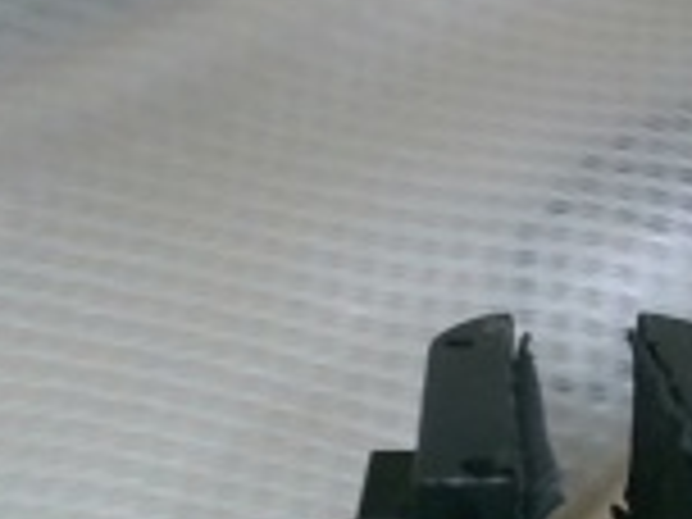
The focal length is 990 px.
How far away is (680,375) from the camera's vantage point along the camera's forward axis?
0.086 m

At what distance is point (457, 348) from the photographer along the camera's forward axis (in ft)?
0.319

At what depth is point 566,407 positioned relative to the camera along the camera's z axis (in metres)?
0.137

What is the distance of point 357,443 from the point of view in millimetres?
142

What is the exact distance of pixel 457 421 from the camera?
0.268 ft

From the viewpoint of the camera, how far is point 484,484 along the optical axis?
7.2 cm

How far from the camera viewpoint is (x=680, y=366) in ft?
0.291

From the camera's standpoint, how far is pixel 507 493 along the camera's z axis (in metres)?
0.072

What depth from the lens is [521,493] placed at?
0.074m
